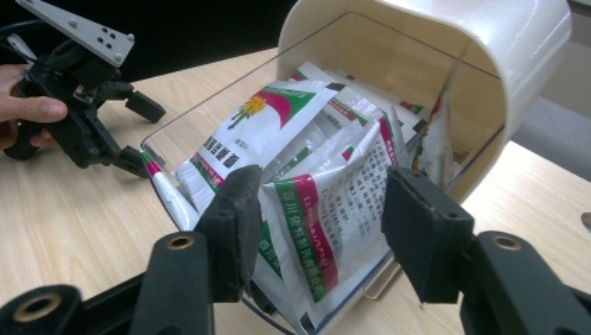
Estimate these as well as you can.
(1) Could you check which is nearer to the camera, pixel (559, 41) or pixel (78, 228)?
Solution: pixel (559, 41)
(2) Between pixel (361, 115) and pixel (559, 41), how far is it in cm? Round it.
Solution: 14 centimeters
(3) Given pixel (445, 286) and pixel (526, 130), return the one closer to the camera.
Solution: pixel (445, 286)
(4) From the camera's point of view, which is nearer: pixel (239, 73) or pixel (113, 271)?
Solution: pixel (113, 271)
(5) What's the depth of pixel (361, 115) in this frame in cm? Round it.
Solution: 14 centimeters
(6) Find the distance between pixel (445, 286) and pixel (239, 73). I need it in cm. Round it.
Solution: 46 centimeters
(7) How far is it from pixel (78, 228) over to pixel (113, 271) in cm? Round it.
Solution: 6 centimeters
